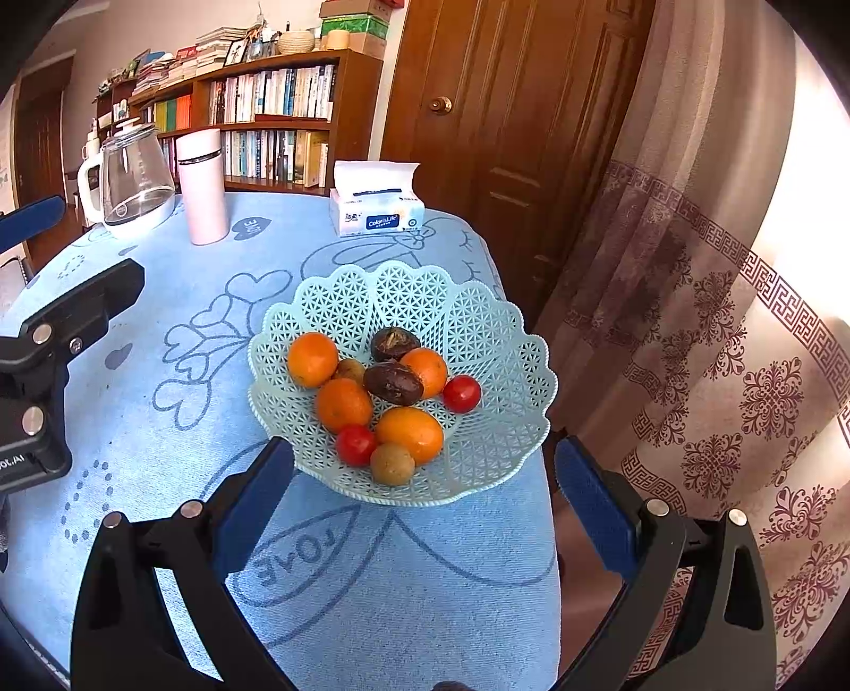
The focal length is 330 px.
Between the dark brown fruit at pixel (393, 382) and the pink tumbler, the more distant from the lens is the pink tumbler.
The distance from the camera to the pale turquoise lattice basket is twenty-nine centimetres.
The Euclidean distance from the pale turquoise lattice basket at pixel (476, 329) to the pink tumbler at pixel (199, 150) measures forty centimetres.
Given the bookshelf at pixel (358, 73) and the tissue pack, the farther one from the lens is the bookshelf.
